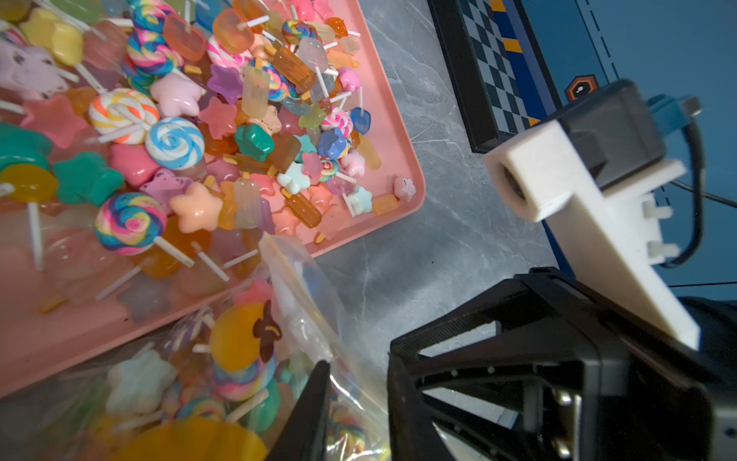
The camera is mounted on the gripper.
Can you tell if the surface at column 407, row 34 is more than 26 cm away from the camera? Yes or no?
yes
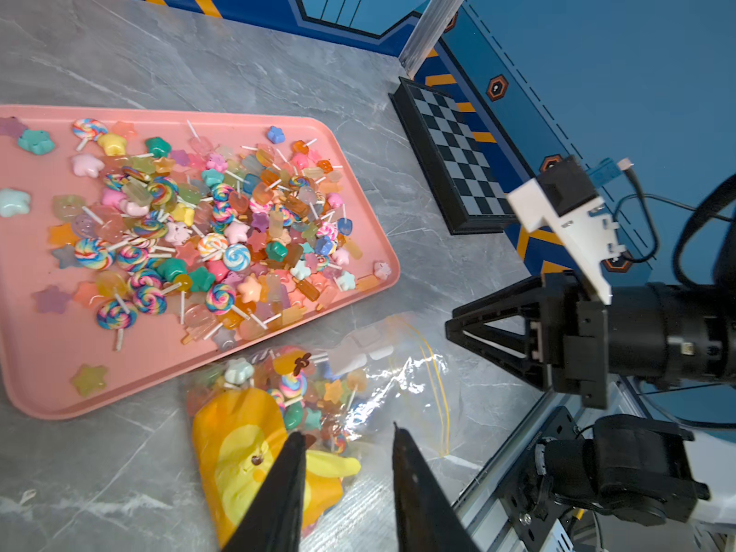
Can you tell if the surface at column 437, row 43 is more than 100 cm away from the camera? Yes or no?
no
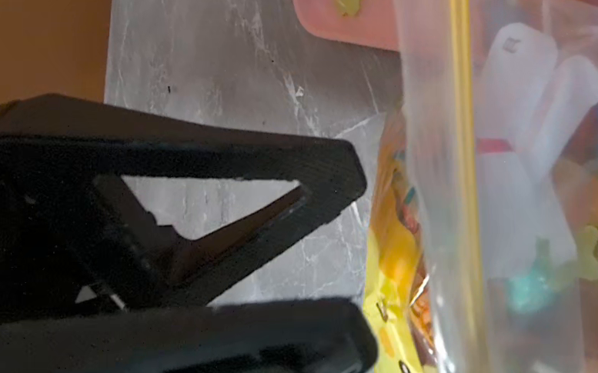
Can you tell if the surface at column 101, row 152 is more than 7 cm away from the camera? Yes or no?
yes
